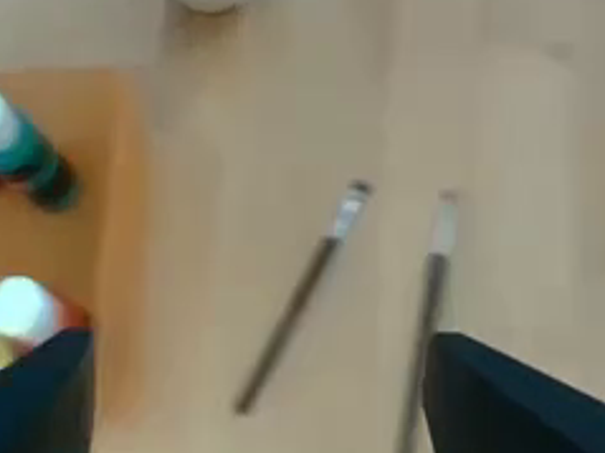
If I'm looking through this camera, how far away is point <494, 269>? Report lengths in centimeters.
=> 43 centimetres
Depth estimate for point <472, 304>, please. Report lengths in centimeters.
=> 43 centimetres
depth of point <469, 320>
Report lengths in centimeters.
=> 42 centimetres
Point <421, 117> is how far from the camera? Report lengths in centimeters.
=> 47 centimetres
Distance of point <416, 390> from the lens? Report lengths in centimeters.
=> 42 centimetres
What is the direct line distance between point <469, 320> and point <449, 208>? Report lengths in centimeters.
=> 6 centimetres
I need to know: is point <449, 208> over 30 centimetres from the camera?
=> yes
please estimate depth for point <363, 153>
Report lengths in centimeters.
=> 46 centimetres
